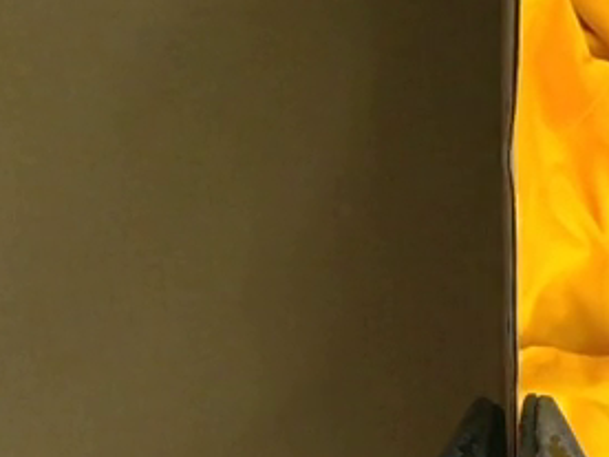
Q: Along the viewing direction, how far away is the spot at [98, 113]? Answer in a sentence.
A: The distance from the camera to the spot at [98, 113] is 21cm.
Q: Guess how far the spot at [5, 411] is from the lens. Answer in a sentence.
A: The spot at [5, 411] lies at roughly 23cm from the camera.
Q: Compute the depth of the spot at [107, 140] in camera coordinates. Answer in a sentence.
A: The spot at [107, 140] appears at a camera distance of 21cm.
Q: How much farther into the scene does the spot at [601, 310] lie than the spot at [215, 411]? Answer in a sentence.
A: Compared with the spot at [215, 411], the spot at [601, 310] is farther from the lens by 31cm.
Q: is the spot at [521, 319] further away than 30cm from cam
Reply YES or NO.
A: YES
Q: Need depth of the spot at [497, 27] from the camera. Answer in a sentence.
A: In this image, the depth of the spot at [497, 27] is roughly 17cm.
Q: What's the distance between the spot at [5, 411] and the spot at [601, 310]? Answer in a sentence.
A: A straight line from the spot at [5, 411] to the spot at [601, 310] would be 37cm long.
Q: how far is it the spot at [521, 319] to the spot at [107, 140]
Answer in a sentence.
A: Measured point to point, the spot at [521, 319] and the spot at [107, 140] are 34cm apart.
